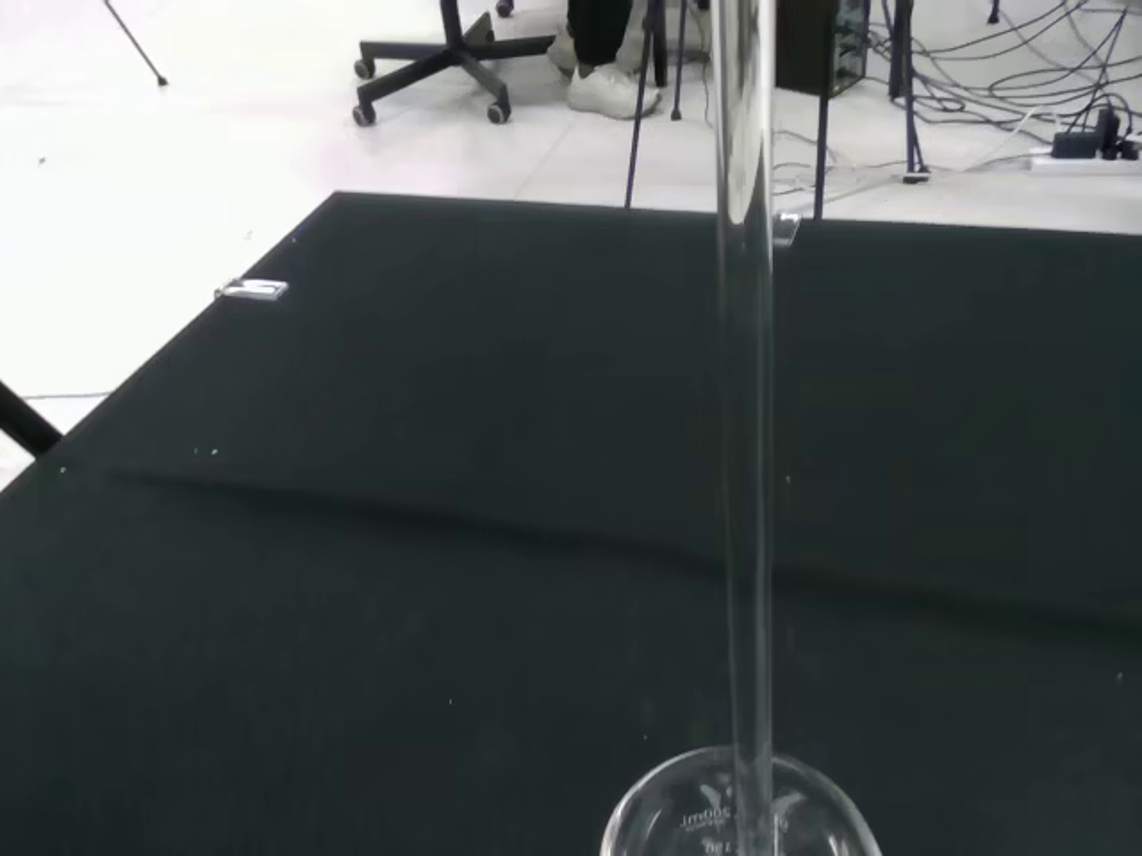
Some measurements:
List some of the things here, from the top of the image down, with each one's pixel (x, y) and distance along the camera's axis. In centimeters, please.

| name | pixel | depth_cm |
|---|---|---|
| black office chair | [461, 49] | 303.5 |
| white shoe | [561, 54] | 293.9 |
| white shoe | [611, 91] | 272.7 |
| black power adapter | [1103, 141] | 235.4 |
| white power strip | [1041, 163] | 233.8 |
| metal table clip | [786, 225] | 72.0 |
| metal table clip | [254, 289] | 71.4 |

